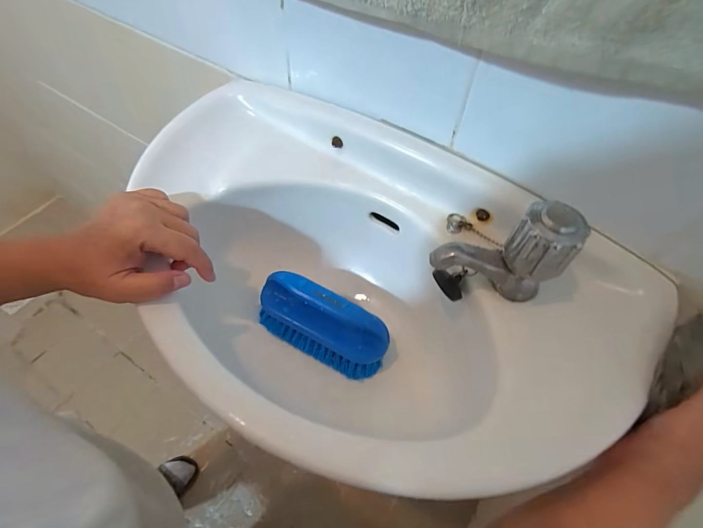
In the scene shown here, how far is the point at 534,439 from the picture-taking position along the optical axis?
25.2 centimetres

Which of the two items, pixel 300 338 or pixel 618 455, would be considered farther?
pixel 300 338

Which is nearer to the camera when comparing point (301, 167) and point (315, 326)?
point (315, 326)

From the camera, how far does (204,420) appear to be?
120.1 cm

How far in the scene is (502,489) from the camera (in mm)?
232

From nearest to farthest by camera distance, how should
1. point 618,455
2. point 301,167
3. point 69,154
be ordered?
point 618,455, point 301,167, point 69,154

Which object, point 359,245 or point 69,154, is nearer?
point 359,245

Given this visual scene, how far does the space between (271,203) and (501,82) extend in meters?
0.253

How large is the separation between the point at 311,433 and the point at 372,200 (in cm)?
23.4

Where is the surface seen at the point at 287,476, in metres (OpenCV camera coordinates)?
(-0.190, 0.635, 1.098)

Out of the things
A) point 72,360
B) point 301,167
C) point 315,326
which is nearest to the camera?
point 315,326

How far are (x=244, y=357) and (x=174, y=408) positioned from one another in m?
1.047

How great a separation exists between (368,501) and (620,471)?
1.002 meters

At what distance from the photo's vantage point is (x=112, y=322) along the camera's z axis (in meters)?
1.426

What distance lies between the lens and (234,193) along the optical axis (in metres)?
0.396

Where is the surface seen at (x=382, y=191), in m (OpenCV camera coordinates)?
(0.033, -0.077, 0.392)

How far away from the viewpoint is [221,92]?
1.446ft

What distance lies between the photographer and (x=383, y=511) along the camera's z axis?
1.050m

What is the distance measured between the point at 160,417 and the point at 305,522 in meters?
0.574

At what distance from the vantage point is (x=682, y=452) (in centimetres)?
24.5

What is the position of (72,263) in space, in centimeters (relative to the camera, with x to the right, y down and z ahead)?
(-21.9, -0.1, 28.9)

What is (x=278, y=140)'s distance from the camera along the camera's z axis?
0.425 m
